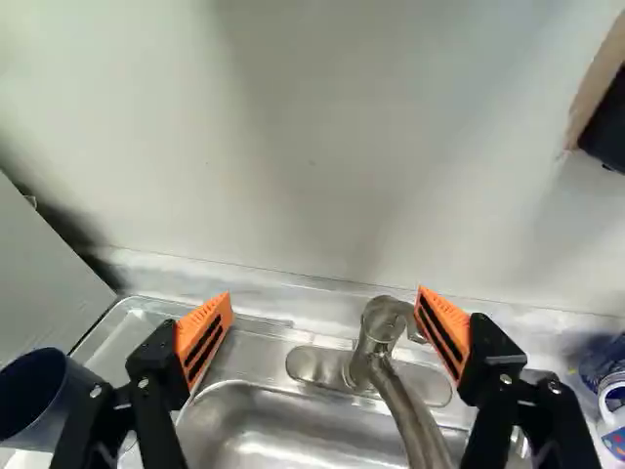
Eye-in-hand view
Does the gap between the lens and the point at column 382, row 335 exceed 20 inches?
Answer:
No.
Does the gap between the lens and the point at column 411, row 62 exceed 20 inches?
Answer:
No.
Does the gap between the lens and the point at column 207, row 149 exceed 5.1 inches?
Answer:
Yes.
